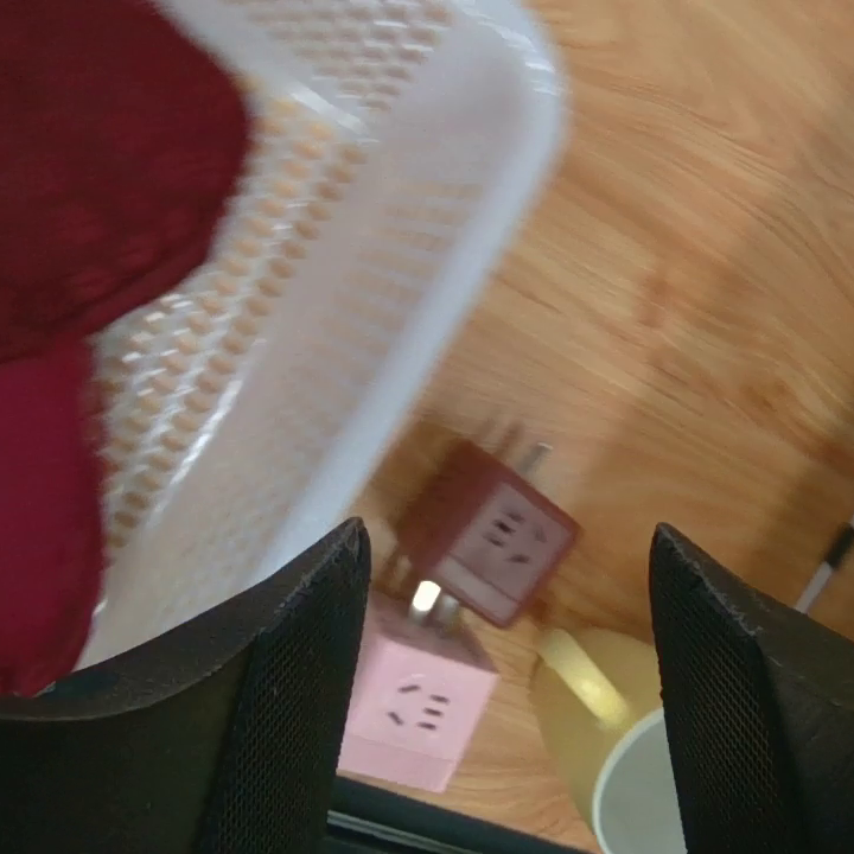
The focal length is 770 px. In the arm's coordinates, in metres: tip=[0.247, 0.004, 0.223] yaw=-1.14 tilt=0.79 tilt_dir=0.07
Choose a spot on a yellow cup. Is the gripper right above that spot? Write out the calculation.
Yellow cup: pixel (616, 747)
Going straight down, the gripper lands at: (356, 412)
Gap right in the image ≈ 0.086 m
Gap up in the image ≈ -0.126 m
Image right, in the arm's axes = (cos(yaw), sin(yaw)) = (cos(-1.14), sin(-1.14)) = (0.418, -0.909)
Image up, in the arm's axes = (-sin(yaw), cos(yaw)) = (0.909, 0.418)
Move = gap right × image right + gap up × image up = 0.086 × (0.418, -0.909) + (-0.126) × (0.909, 0.418) = (-0.079, -0.131) m
Goal = tip + move = (0.247, 0.004) + (-0.079, -0.131) = (0.168, -0.127) m
Distance to move = √((-0.079)² + (-0.131)²) = 0.153 m
Lined up (within 0.02 m)? 0.153 ≥ 0.02, so no
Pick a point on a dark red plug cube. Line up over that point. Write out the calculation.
Dark red plug cube: pixel (492, 543)
Going straight down, the gripper lands at: (356, 412)
Gap right in the image ≈ 0.048 m
Gap up in the image ≈ -0.051 m
Image right, in the arm's axes = (cos(yaw), sin(yaw)) = (cos(-1.14), sin(-1.14)) = (0.418, -0.909)
Image up, in the arm's axes = (-sin(yaw), cos(yaw)) = (0.909, 0.418)
Move = gap right × image right + gap up × image up = 0.048 × (0.418, -0.909) + (-0.051) × (0.909, 0.418) = (-0.026, -0.065) m
Goal = tip + move = (0.247, 0.004) + (-0.026, -0.065) = (0.221, -0.061) m
Distance to move = √((-0.026)² + (-0.065)²) = 0.070 m
Lined up to begin with (within 0.02 m)? 0.070 ≥ 0.02, so no
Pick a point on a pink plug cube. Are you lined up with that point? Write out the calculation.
Pink plug cube: pixel (412, 703)
Going straight down, the gripper lands at: (356, 412)
Gap right in the image ≈ 0.014 m
Gap up in the image ≈ -0.116 m
Image right, in the arm's axes = (cos(yaw), sin(yaw)) = (cos(-1.14), sin(-1.14)) = (0.418, -0.909)
Image up, in the arm's axes = (-sin(yaw), cos(yaw)) = (0.909, 0.418)
Move = gap right × image right + gap up × image up = 0.014 × (0.418, -0.909) + (-0.116) × (0.909, 0.418) = (-0.100, -0.061) m
Goal = tip + move = (0.247, 0.004) + (-0.100, -0.061) = (0.147, -0.057) m
Distance to move = √((-0.100)² + (-0.061)²) = 0.117 m
Lined up (within 0.02 m)? 0.117 ≥ 0.02, so no
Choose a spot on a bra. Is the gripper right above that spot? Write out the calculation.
Bra: pixel (29, 160)
Going straight down, the gripper lands at: (356, 412)
Gap right in the image ≈ -0.115 m
Gap up in the image ≈ 0.096 m
Image right, in the arm's axes = (cos(yaw), sin(yaw)) = (cos(-1.14), sin(-1.14)) = (0.418, -0.909)
Image up, in the arm's axes = (-sin(yaw), cos(yaw)) = (0.909, 0.418)
Move = gap right × image right + gap up × image up = -0.115 × (0.418, -0.909) + 0.096 × (0.909, 0.418) = (0.039, 0.145) m
Goal = tip + move = (0.247, 0.004) + (0.039, 0.145) = (0.286, 0.149) m
Distance to move = √(0.039² + 0.145²) = 0.150 m
Lined up (within 0.02 m)? 0.150 ≥ 0.02, so no
